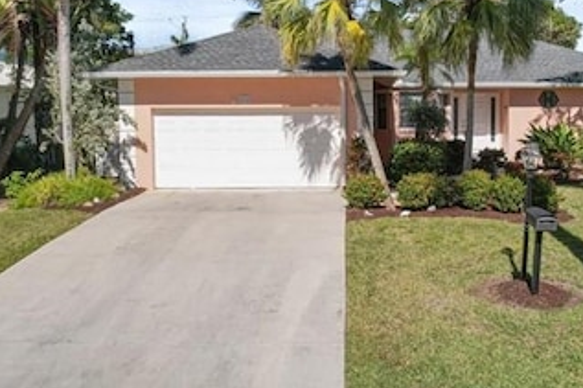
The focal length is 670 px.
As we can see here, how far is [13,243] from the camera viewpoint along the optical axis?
417 inches

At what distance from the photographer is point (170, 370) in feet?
19.5

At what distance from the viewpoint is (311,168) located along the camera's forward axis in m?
15.7

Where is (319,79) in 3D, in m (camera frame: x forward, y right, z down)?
(15.38, 0.66, -2.65)

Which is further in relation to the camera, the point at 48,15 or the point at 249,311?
the point at 48,15

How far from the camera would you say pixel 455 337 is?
6.24 metres

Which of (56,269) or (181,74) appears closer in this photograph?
(56,269)

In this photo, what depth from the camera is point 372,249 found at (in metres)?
9.83

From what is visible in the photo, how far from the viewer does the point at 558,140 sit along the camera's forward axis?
55.2 ft

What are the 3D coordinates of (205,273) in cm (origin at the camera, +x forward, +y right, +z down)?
(890, -109, 102)

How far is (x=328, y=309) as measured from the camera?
24.1 feet

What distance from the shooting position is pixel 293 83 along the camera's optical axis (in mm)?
15448

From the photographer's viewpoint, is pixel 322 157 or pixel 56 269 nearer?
pixel 56 269

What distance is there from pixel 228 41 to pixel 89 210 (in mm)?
6179

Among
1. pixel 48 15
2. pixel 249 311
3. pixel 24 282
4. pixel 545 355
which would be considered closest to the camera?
pixel 545 355

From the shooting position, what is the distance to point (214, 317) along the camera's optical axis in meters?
7.30

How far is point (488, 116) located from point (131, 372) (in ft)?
54.2

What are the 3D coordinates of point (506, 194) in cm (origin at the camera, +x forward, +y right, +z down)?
(1194, 397, 0)

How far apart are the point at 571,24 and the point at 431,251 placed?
38.1 metres

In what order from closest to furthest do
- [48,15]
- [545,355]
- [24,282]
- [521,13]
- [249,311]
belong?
[545,355]
[249,311]
[24,282]
[521,13]
[48,15]

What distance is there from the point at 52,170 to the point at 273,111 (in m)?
6.18

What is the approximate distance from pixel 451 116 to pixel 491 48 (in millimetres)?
8526

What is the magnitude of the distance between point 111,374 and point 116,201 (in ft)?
28.1
